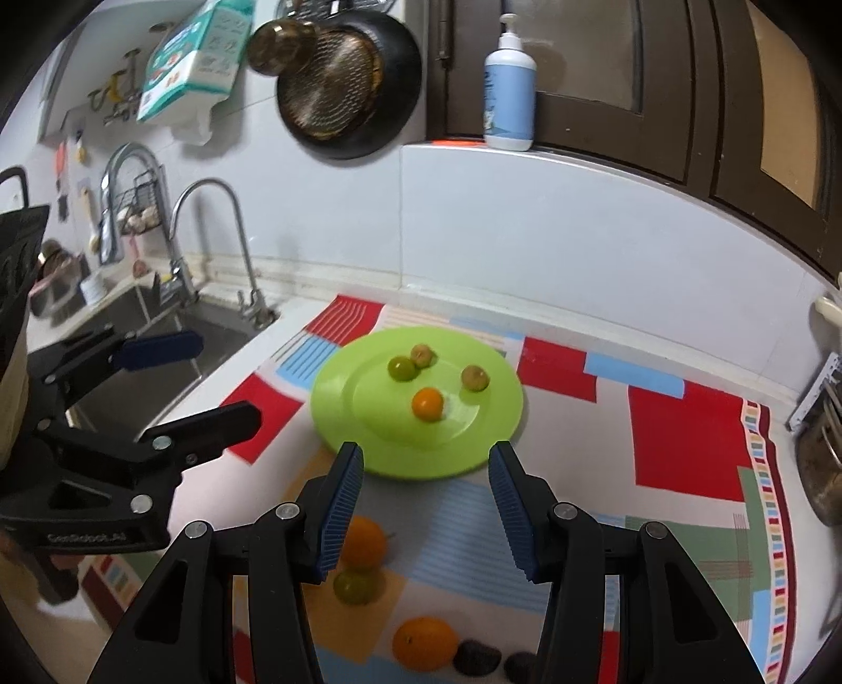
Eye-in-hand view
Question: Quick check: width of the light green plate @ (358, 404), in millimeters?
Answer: 212 millimeters.

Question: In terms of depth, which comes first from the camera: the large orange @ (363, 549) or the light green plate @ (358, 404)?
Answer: The large orange.

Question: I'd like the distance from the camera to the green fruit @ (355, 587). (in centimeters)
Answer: 17.2 centimeters.

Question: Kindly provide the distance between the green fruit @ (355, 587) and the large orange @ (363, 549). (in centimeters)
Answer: 2.9 centimeters.

